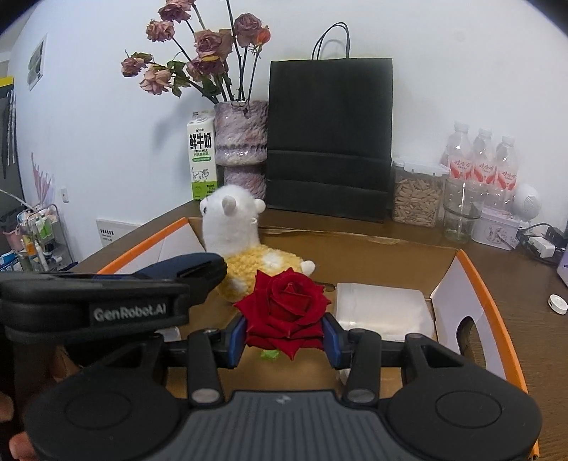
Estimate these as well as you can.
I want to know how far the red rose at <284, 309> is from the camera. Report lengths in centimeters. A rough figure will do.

13 centimeters.

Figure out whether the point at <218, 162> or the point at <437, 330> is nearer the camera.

The point at <437, 330>.

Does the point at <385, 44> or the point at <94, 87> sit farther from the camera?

The point at <94, 87>.

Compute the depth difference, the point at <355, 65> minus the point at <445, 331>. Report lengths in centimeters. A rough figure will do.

17 centimeters.

